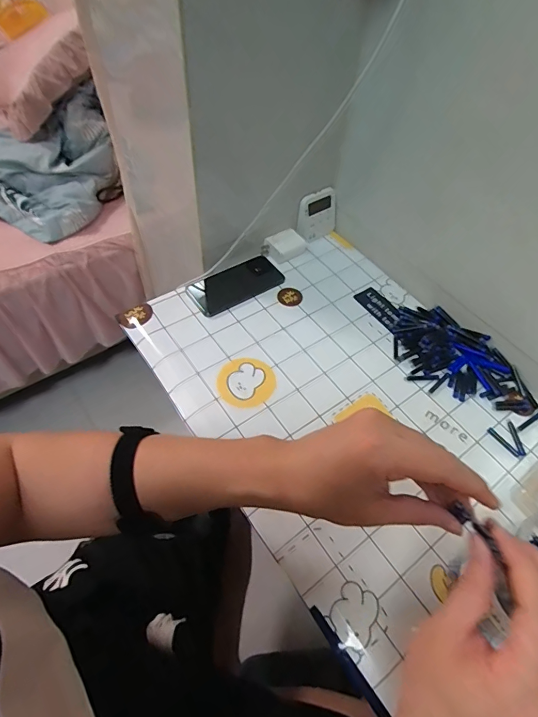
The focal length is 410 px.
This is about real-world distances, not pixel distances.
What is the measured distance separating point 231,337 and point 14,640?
40.4cm

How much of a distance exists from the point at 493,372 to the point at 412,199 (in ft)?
0.96

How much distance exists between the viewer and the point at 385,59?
21.53 inches

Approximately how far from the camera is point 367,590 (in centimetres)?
42.4

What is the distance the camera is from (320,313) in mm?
643

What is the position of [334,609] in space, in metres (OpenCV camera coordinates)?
(0.067, 0.252, 0.415)

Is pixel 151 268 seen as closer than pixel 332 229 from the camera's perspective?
No

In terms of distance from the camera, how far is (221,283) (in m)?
0.67

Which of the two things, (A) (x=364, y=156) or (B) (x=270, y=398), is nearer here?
(B) (x=270, y=398)

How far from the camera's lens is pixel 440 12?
0.47 m

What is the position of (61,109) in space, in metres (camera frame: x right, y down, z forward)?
(-0.547, -0.661, 1.094)

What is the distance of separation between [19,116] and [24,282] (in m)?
0.45

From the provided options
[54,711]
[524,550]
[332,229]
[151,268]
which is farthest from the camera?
[151,268]

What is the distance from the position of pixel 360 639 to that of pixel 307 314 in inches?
16.55

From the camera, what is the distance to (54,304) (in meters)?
1.07

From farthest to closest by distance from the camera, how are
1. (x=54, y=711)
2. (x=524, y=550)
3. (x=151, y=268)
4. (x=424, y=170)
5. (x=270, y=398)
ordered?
(x=151, y=268) > (x=424, y=170) > (x=270, y=398) > (x=54, y=711) > (x=524, y=550)

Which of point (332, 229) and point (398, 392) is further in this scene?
point (332, 229)

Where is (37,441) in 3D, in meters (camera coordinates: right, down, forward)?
(-0.185, 0.066, 0.338)

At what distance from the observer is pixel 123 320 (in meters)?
0.60

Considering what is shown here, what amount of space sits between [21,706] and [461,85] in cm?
73.6

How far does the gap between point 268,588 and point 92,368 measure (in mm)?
914

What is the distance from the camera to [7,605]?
0.30 m

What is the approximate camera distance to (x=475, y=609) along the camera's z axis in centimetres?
25.4
